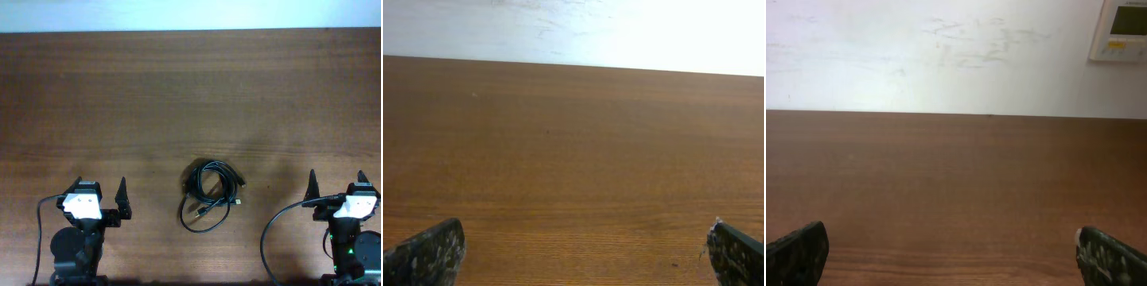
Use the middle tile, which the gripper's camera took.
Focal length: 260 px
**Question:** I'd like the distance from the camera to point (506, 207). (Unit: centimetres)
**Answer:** around 28.5 centimetres

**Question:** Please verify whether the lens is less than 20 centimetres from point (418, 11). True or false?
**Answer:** false

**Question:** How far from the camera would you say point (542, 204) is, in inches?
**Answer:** around 11.4 inches

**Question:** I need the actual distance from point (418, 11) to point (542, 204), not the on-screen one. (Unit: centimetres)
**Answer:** around 50.8 centimetres

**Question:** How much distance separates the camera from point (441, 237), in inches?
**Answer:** around 3.3 inches

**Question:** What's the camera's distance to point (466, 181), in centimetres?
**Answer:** around 31.3 centimetres

